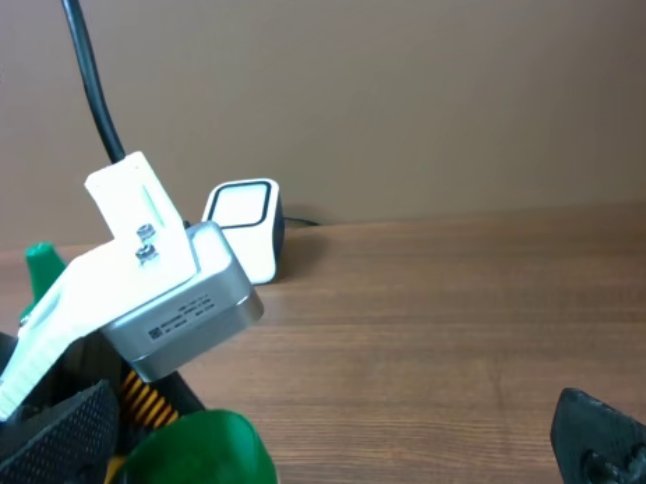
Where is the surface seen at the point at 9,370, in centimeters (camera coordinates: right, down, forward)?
(-8.8, 3.6, 12.9)

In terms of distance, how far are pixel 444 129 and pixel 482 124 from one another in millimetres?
46

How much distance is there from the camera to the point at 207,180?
0.64m

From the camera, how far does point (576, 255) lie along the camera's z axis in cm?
47.8

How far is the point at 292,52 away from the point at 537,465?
0.49 meters

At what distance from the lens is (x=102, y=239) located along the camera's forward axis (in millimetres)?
705

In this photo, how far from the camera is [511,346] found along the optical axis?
0.37 m

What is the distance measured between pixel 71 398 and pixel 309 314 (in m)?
0.37

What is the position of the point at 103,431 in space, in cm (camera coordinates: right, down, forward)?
(-4.4, 3.8, 9.1)

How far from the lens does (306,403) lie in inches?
13.58

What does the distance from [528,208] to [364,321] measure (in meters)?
0.31

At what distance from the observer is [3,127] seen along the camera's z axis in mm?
641

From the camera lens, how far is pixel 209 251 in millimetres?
132

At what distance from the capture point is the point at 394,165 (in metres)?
0.59

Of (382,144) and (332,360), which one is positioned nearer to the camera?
(332,360)

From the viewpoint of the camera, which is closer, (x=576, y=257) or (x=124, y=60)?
(x=576, y=257)

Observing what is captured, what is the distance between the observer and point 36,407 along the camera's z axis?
125mm

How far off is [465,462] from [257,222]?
32.7 centimetres

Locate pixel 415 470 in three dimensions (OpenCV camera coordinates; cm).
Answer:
(5.8, 14.4, 28.1)

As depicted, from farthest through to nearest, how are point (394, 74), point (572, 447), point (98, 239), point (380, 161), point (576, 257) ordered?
point (98, 239), point (380, 161), point (394, 74), point (576, 257), point (572, 447)

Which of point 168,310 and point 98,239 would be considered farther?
point 98,239

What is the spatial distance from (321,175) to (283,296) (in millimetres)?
199

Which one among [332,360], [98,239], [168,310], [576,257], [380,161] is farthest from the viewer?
[98,239]
